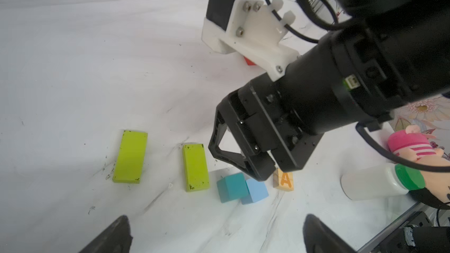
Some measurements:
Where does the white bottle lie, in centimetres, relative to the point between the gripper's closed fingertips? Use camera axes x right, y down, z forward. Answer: 27.8, 3.5, 19.7
